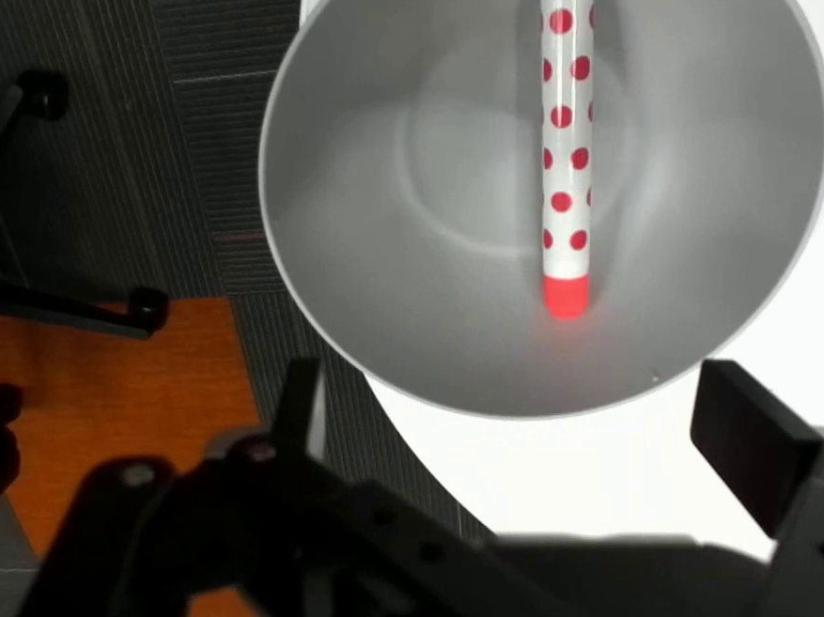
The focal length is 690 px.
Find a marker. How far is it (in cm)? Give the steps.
Position in the image: (566, 155)
Endpoints: (541, 146), (590, 146)
Apparent size = 590 − 541 = 49 px
Physical size ≈ 1.8 cm
Distance = focal length × physical size ÷ apparent size = 690 × 1.8 ÷ 49 = 25.3 cm
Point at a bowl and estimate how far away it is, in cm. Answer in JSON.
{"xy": [353, 182], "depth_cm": 26.8}
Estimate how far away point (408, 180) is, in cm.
28.0
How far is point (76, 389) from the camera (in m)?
1.264
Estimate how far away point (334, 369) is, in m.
1.188
